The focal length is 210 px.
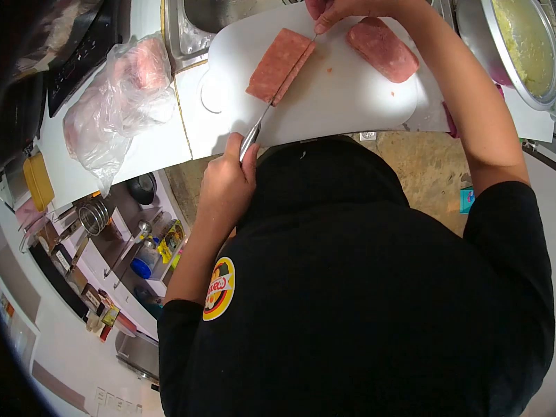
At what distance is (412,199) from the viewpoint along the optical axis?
126.4 cm

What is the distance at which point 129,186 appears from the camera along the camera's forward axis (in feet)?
4.138

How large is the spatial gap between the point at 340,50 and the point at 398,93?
0.333 ft

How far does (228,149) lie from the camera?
25.8 centimetres

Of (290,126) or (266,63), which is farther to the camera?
(290,126)

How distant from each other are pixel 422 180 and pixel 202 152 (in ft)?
4.535

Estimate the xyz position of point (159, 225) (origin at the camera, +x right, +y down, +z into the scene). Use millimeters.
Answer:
(-844, 119, 1349)

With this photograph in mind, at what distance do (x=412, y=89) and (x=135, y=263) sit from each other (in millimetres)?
1389

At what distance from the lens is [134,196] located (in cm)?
129.0

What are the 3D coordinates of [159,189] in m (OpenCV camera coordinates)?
(-0.836, -0.129, 1.326)

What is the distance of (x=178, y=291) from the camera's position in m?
0.290

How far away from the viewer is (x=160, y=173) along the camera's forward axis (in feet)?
4.303

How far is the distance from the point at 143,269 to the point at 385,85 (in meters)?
1.405

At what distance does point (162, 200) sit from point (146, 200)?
0.413ft

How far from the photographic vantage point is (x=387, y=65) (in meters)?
0.190

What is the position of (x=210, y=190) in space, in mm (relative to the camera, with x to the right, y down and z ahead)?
(-85, -22, 260)

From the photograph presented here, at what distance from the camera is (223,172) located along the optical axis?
0.252m

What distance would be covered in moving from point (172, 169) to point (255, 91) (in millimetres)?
1361

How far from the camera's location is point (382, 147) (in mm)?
1111
